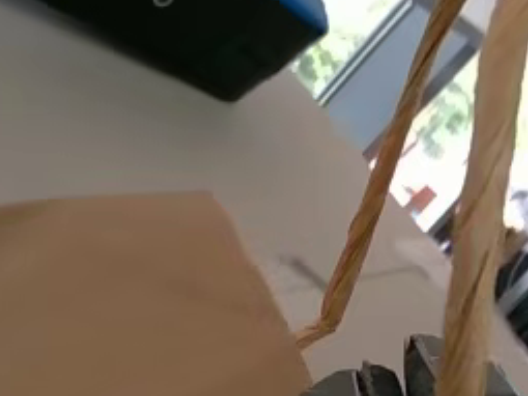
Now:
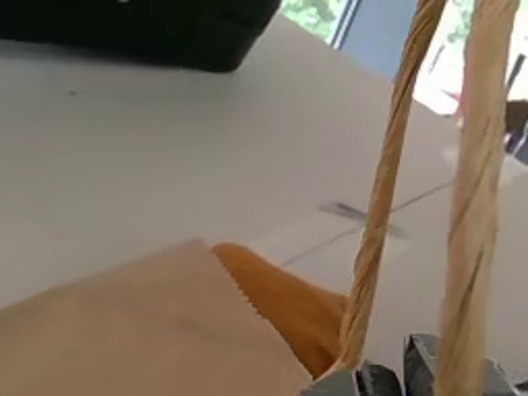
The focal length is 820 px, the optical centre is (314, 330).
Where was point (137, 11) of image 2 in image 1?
[167, 18]
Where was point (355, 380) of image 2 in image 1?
on the gripper
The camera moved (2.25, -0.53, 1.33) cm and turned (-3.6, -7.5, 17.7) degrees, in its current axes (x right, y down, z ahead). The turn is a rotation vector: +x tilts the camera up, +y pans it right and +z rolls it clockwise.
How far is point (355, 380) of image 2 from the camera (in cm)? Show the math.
Same point in image 1: it moves with the camera, so can't triangulate
Depth ≈ 8.2 cm
